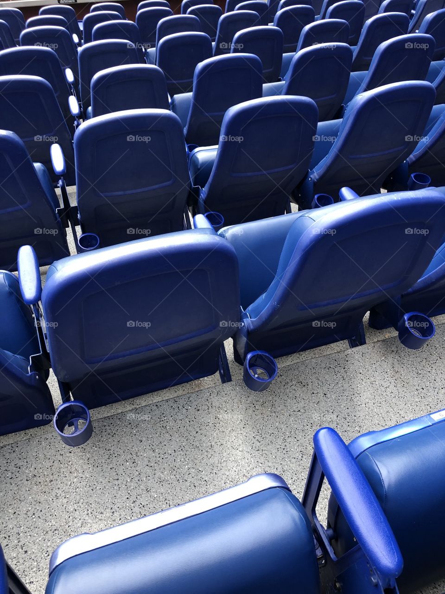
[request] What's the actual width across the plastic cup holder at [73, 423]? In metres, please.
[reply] 0.10
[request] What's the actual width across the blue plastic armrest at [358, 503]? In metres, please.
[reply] 0.06
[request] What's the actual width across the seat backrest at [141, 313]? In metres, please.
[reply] 0.47
